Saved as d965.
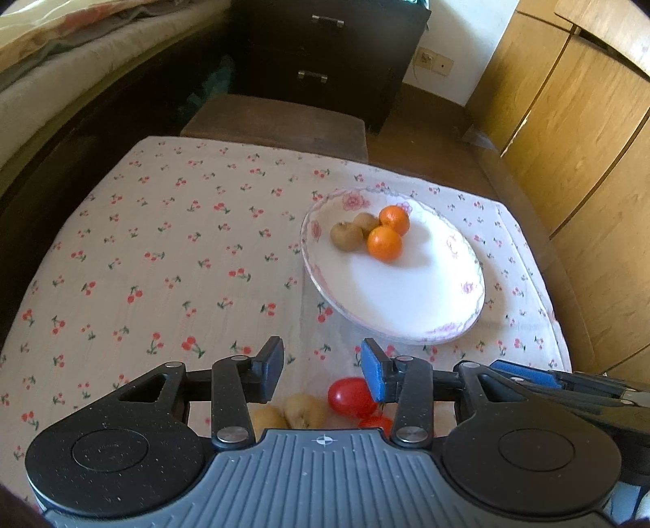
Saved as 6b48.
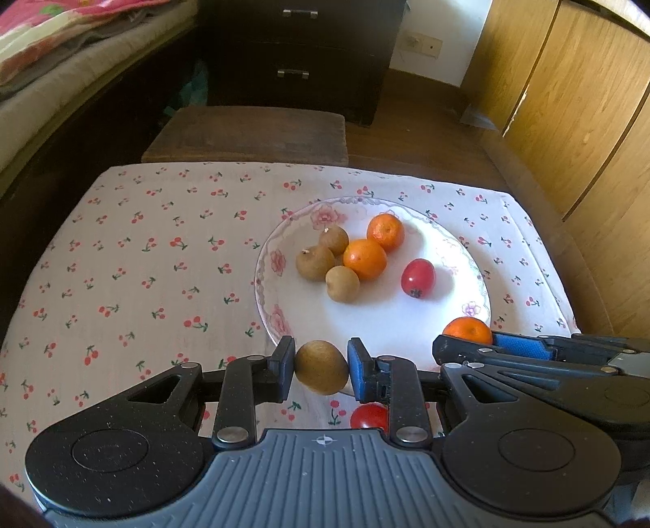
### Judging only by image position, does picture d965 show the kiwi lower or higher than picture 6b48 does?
Higher.

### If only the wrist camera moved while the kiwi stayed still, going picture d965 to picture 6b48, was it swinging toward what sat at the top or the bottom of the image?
The top.

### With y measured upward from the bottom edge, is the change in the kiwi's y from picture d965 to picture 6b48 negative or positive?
Negative.

